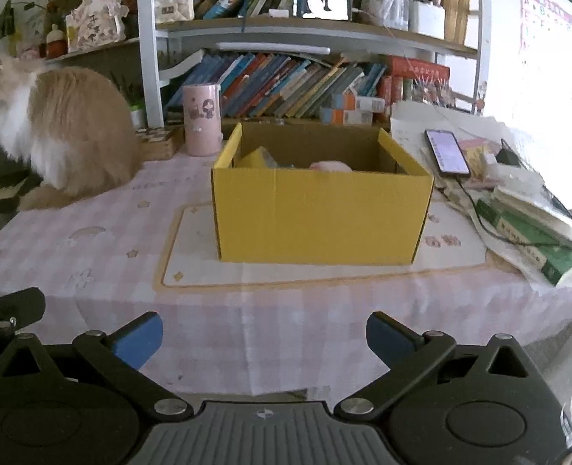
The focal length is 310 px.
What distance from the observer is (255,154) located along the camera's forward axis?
0.450m

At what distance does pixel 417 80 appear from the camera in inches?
33.04

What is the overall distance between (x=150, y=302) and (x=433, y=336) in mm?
300

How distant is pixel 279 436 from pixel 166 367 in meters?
0.385

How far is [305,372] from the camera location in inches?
15.45

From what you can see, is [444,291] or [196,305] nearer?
[196,305]

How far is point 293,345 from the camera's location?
0.357m

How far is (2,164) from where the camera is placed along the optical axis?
0.646 metres

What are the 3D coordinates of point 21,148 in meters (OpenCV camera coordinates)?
(-0.519, -0.172, 0.450)

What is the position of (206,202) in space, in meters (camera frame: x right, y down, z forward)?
(-0.131, -0.049, 0.509)

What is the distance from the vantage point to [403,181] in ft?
1.058

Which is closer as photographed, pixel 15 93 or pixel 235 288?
pixel 235 288

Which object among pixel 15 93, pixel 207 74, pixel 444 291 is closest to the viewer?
pixel 444 291

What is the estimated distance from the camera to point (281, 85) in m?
0.840

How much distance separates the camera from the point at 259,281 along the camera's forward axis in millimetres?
352

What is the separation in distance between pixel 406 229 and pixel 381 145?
197 millimetres

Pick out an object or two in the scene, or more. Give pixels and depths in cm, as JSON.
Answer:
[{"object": "lit phone", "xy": [447, 152], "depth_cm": 62.7}, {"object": "yellow cardboard box", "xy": [321, 216], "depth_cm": 34.3}, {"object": "pink cylinder", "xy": [201, 120], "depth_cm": 66.2}, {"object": "fluffy cat", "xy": [67, 127], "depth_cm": 45.6}]

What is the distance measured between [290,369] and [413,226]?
9.21 inches
